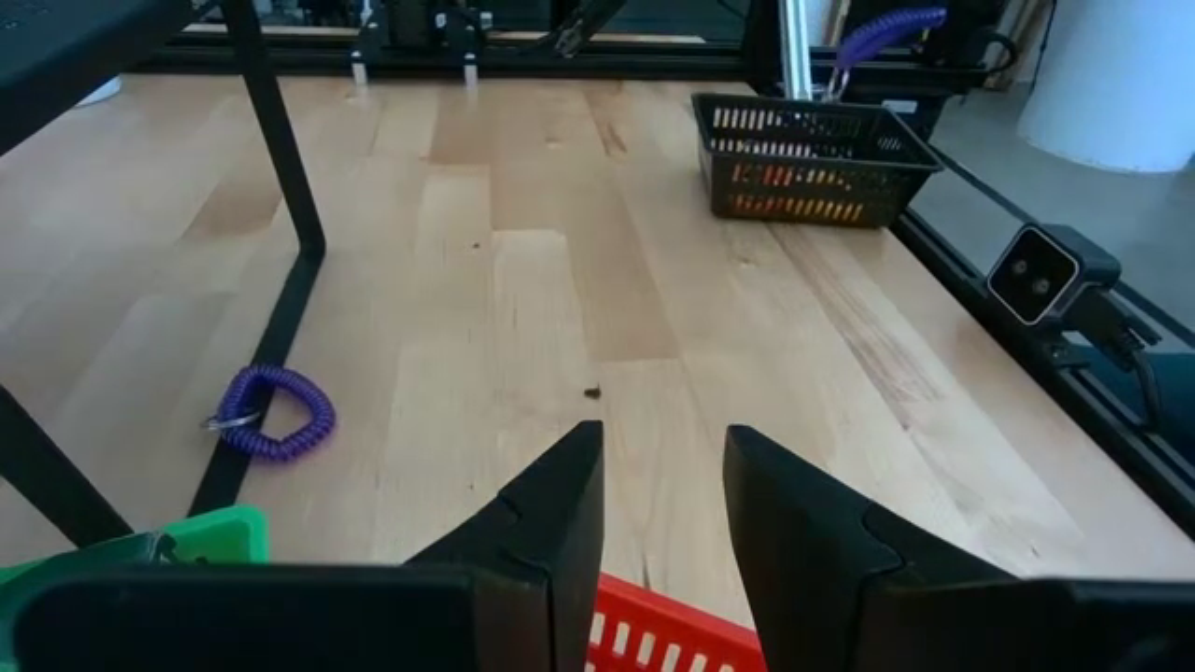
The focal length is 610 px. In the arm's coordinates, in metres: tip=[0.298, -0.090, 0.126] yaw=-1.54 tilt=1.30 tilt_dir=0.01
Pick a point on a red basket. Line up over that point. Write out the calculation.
Red basket: pixel (654, 635)
Going straight down, the gripper lands: below the image
Offset right in the image ≈ 0.010 m
Offset up in the image ≈ 0.005 m
Image right, in the arm's axes = (cos(yaw), sin(yaw)) = (cos(-1.54), sin(-1.54)) = (0.031, -1.000)
Image up, in the arm's axes = (-sin(yaw), cos(yaw)) = (1.000, 0.031)
Move = offset right × image right + offset up × image up = 0.010 × (0.031, -1.000) + 0.005 × (1.000, 0.031) = (0.005, -0.010) m
Target = tip + move = (0.298, -0.090) + (0.005, -0.010) = (0.303, -0.100) m
Distance to move = √(0.005² + (-0.010)²) = 0.011 m
Already lined up (within 0.02 m)? 0.011 < 0.02, so yes
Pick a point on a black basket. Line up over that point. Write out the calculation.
Black basket: pixel (807, 161)
Going straight down, the gripper lands: below the image
Offset right in the image ≈ 0.125 m
Offset up in the image ≈ 0.305 m
Image right, in the arm's axes = (cos(yaw), sin(yaw)) = (cos(-1.54), sin(-1.54)) = (0.031, -1.000)
Image up, in the arm's axes = (-sin(yaw), cos(yaw)) = (1.000, 0.031)
Move = offset right × image right + offset up × image up = 0.125 × (0.031, -1.000) + 0.305 × (1.000, 0.031) = (0.309, -0.116) m
Target = tip + move = (0.298, -0.090) + (0.309, -0.116) = (0.607, -0.206) m
Distance to move = √(0.309² + (-0.116)²) = 0.330 m
Already lined up (within 0.02 m)? 0.330 ≥ 0.02, so no
